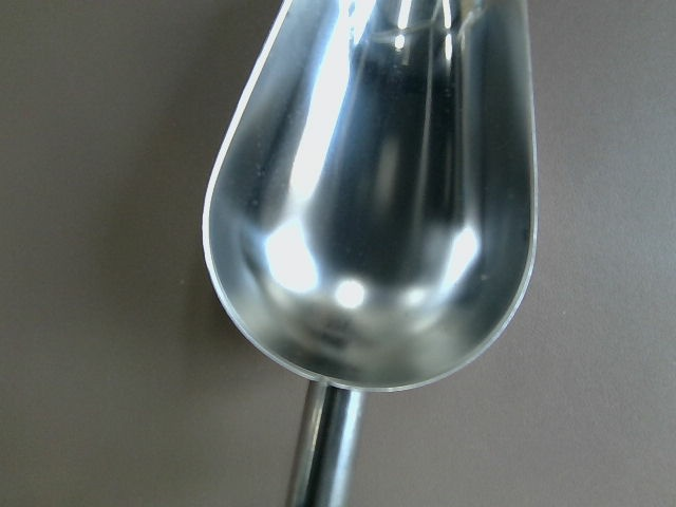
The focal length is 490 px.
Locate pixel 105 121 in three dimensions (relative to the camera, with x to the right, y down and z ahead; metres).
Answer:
(-0.088, -0.049, 0.184)

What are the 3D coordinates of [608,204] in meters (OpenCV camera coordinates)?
(0.101, -0.018, 0.182)

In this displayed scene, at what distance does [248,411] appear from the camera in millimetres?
190

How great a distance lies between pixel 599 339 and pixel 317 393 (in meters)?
0.110

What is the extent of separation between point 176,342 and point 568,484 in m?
0.162

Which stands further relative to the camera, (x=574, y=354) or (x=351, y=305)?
(x=574, y=354)

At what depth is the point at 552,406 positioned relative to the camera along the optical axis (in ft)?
0.616

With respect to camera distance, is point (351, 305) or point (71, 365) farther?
point (71, 365)

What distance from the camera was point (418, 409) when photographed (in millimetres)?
189

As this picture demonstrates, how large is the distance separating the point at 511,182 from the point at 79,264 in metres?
0.159

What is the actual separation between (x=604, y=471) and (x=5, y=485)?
0.236m

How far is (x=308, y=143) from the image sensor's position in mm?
154

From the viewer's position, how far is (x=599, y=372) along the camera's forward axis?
18.7cm

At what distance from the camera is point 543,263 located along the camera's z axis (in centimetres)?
18.4

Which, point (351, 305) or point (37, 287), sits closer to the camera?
point (351, 305)

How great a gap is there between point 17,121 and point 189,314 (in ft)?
0.320

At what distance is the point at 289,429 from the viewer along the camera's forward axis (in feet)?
0.623

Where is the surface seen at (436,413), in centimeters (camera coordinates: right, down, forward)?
(3.8, 6.2, 18.9)

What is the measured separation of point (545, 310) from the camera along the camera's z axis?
0.185 metres

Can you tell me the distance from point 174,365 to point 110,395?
28mm

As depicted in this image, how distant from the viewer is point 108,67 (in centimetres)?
18.2
